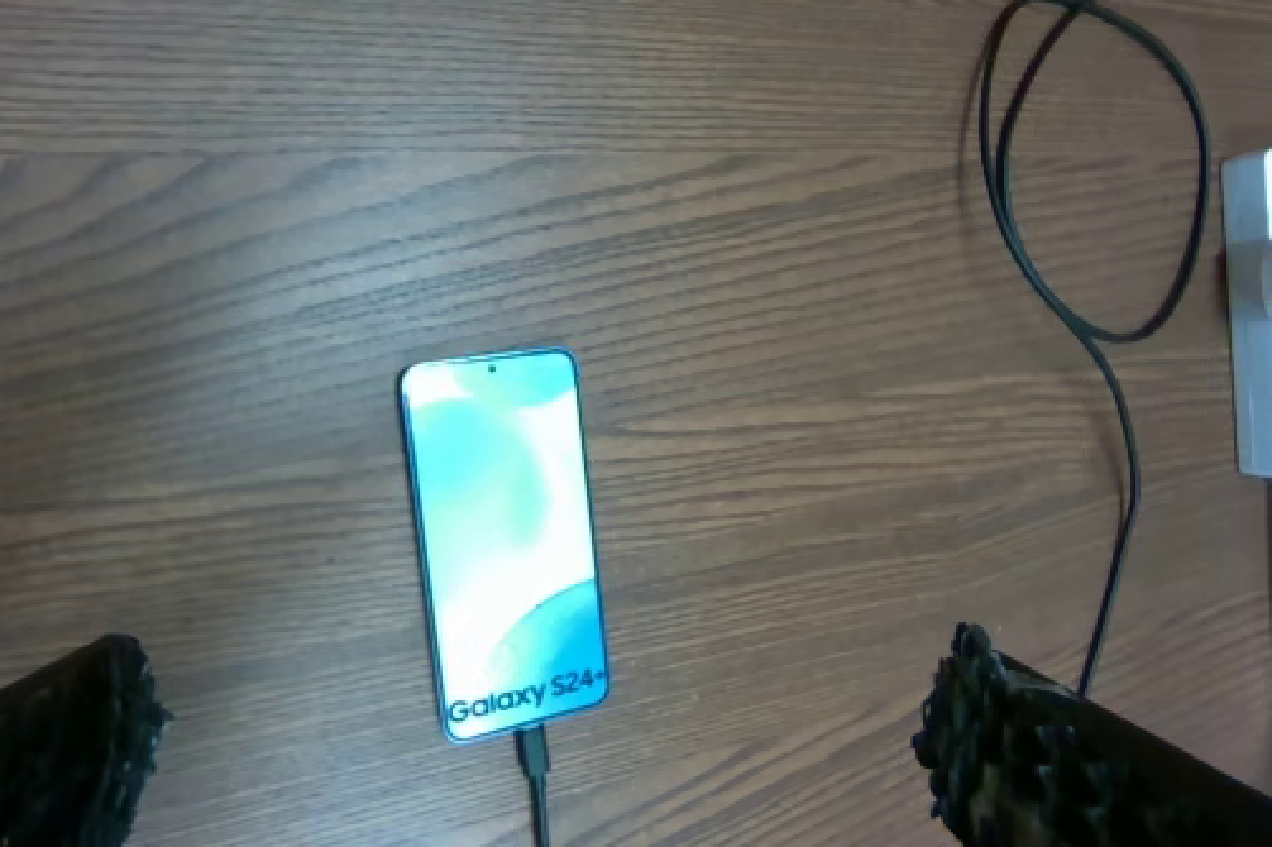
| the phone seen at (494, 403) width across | 7 cm. |
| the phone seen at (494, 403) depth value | 34 cm. |
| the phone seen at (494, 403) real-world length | 16 cm. |
